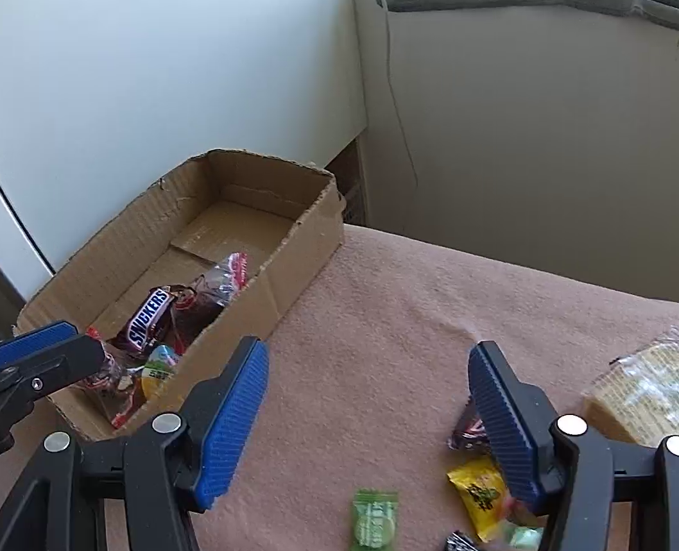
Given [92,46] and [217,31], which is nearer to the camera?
[92,46]

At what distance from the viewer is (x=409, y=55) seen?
0.58 metres

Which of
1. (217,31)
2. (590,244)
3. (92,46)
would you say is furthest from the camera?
(590,244)

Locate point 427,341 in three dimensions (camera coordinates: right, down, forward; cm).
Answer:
(5.7, 4.4, 25.4)

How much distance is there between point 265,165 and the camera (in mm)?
332

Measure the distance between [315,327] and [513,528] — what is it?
0.603ft

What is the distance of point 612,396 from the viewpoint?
17.2 centimetres

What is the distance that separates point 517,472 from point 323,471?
0.526ft

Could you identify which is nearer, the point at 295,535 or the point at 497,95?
the point at 295,535

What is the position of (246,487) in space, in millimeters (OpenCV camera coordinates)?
(-55, 124, 202)

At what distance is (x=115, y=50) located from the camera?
0.28 metres

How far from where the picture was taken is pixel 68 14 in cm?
21.9

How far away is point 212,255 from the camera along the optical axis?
33.5 cm

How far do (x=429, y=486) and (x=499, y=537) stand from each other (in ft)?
0.16

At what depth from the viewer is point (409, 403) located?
22.7 centimetres

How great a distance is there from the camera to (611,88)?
0.44 metres

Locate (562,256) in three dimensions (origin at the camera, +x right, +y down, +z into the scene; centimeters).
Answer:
(43.0, -3.0, 68.0)

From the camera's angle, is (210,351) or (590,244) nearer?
(210,351)

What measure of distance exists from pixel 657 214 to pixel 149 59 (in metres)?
0.78

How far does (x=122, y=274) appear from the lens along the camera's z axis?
31.9cm

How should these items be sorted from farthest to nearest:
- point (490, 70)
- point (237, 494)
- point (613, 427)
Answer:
point (490, 70) → point (237, 494) → point (613, 427)

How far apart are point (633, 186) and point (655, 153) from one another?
7.3cm

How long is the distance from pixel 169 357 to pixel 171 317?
0.05 meters
